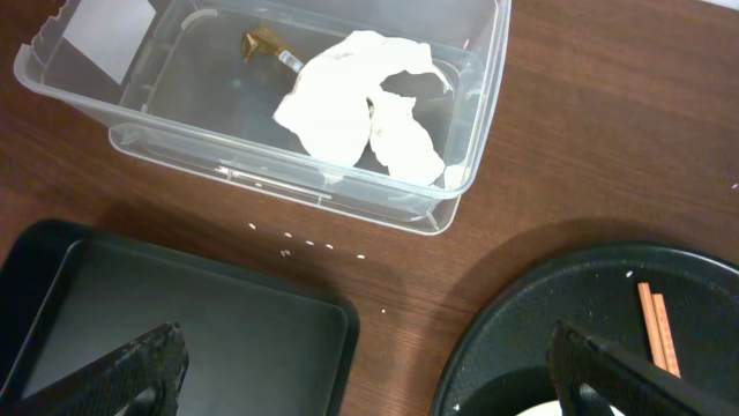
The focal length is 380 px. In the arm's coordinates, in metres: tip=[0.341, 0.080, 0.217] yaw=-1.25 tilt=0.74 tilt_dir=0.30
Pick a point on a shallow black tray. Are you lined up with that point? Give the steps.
Shallow black tray: at (94, 284)
Where the gripper would land if lowered vertically: (364, 325)
Offset right in the image ≈ -0.231 m
Offset up in the image ≈ 0.030 m
Image right, in the arm's axes = (cos(yaw), sin(yaw)) = (cos(-1.25), sin(-1.25)) = (0.315, -0.949)
Image up, in the arm's axes = (-sin(yaw), cos(yaw)) = (0.949, 0.315)
Move = offset right · image right + offset up · image up = -0.231 · (0.315, -0.949) + 0.030 · (0.949, 0.315) = (-0.044, 0.229) m
Target = tip + move = (0.341, 0.080) + (-0.044, 0.229) = (0.297, 0.309) m
Length of the move = √((-0.044)² + 0.229²) = 0.233 m
Lined up (within 0.02 m)? 0.233 ≥ 0.02, so no
